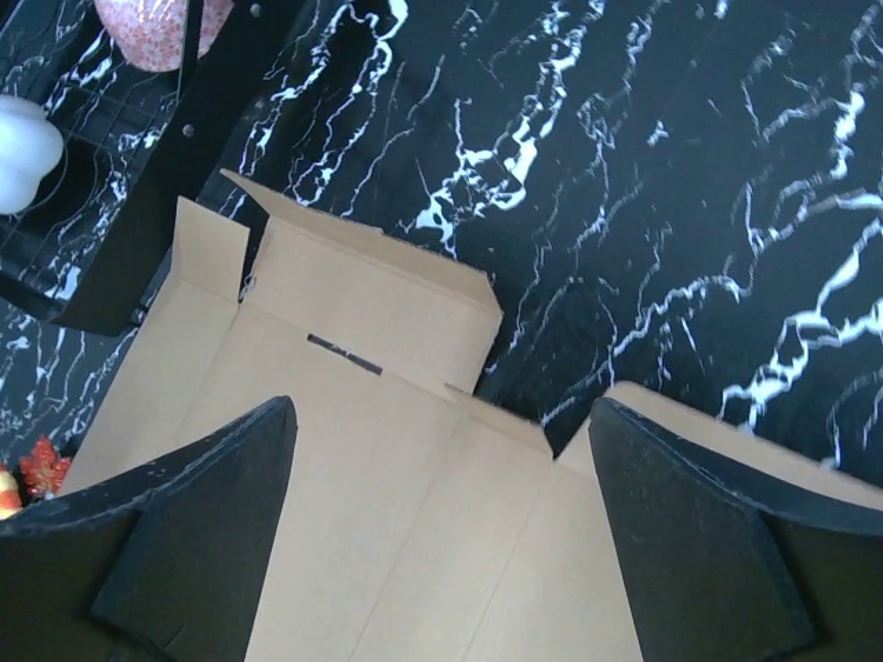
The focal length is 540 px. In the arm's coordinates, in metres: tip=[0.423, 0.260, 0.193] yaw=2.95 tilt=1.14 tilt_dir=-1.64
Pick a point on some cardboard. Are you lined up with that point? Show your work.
Cardboard: pixel (436, 538)
Where the gripper would land if it went straight down: (521, 442)
Error right in the picture ~ -0.053 m
Error up in the picture ~ -0.054 m
Picture right, in the arm's axes = (cos(yaw), sin(yaw)) = (cos(2.95), sin(2.95)) = (-0.982, 0.190)
Picture up, in the arm's axes = (-sin(yaw), cos(yaw)) = (-0.190, -0.982)
Move = error right * picture right + error up * picture up = -0.053 * (-0.982, 0.190) + (-0.054) * (-0.190, -0.982) = (0.062, 0.043) m
New position = tip + move = (0.423, 0.260) + (0.062, 0.043) = (0.485, 0.303) m
Length of the move = sqrt(0.062**2 + 0.043**2) = 0.075 m
Lined up (within 0.02 m)? 0.075 >= 0.02, so no
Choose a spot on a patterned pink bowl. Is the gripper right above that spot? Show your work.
Patterned pink bowl: pixel (145, 28)
Where the gripper would land if it went straight down: (521, 442)
Error right in the picture ~ -0.246 m
Error up in the picture ~ 0.291 m
Picture right, in the arm's axes = (cos(yaw), sin(yaw)) = (cos(2.95), sin(2.95)) = (-0.982, 0.190)
Picture up, in the arm's axes = (-sin(yaw), cos(yaw)) = (-0.190, -0.982)
Move = error right * picture right + error up * picture up = -0.246 * (-0.982, 0.190) + 0.291 * (-0.190, -0.982) = (0.186, -0.333) m
New position = tip + move = (0.423, 0.260) + (0.186, -0.333) = (0.609, -0.073) m
Length of the move = sqrt(0.186**2 + (-0.333)**2) = 0.381 m
Lined up (within 0.02 m)? 0.381 >= 0.02, so no
